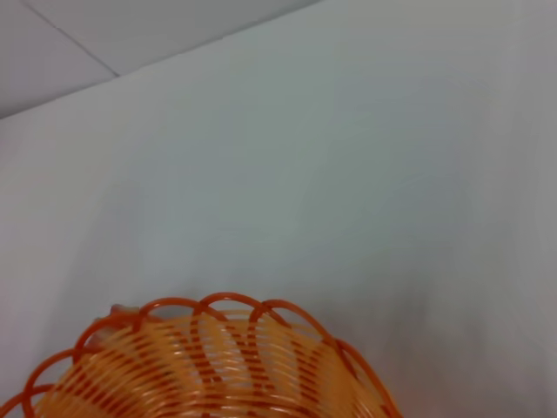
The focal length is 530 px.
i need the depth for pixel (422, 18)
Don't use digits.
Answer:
Three hundred thirty-seven millimetres
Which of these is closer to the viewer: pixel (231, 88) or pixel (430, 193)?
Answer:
Pixel (430, 193)
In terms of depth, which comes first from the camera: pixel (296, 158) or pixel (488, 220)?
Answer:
Pixel (488, 220)
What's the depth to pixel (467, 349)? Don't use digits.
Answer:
Two hundred twenty-six millimetres
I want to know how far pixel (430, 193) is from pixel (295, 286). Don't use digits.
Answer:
Ninety millimetres
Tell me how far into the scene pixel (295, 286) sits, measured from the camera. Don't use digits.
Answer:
Two hundred ninety-seven millimetres
